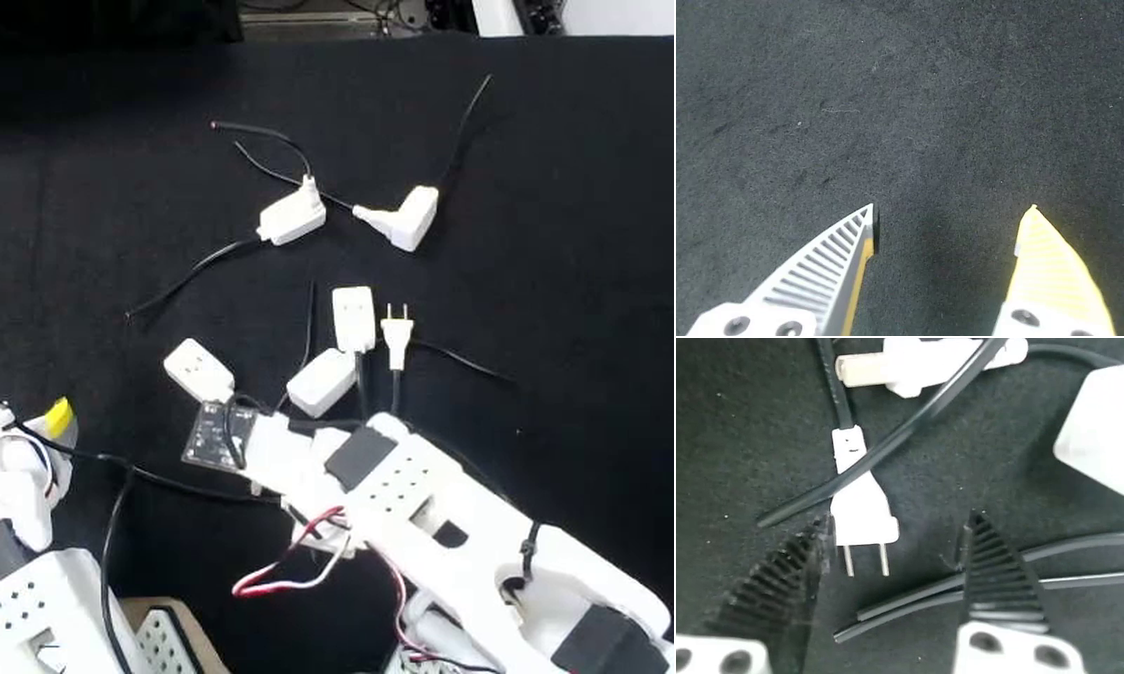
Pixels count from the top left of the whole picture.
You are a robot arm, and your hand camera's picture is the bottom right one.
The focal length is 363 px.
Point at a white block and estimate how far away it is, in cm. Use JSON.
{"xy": [1093, 432], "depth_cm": 10.2}
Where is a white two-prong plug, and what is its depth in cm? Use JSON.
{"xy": [863, 514], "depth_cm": 12.3}
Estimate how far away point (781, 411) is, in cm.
11.2
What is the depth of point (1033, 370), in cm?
10.9
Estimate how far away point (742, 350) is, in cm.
10.4
